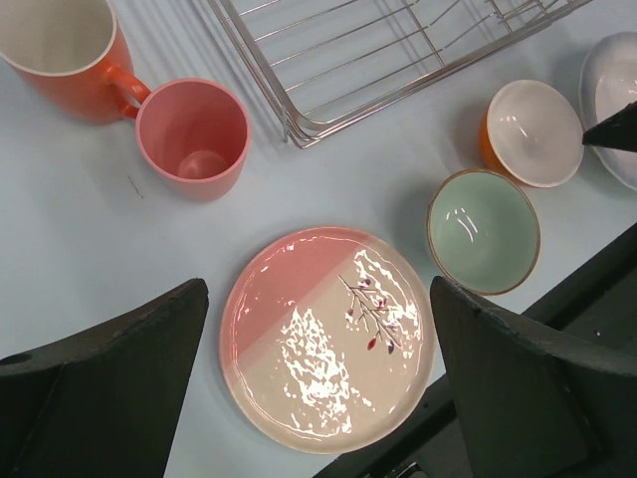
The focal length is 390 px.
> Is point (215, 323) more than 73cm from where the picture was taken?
no
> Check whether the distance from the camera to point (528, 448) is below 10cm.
yes
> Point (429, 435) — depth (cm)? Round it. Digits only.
38
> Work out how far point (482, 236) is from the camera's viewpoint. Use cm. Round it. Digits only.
41
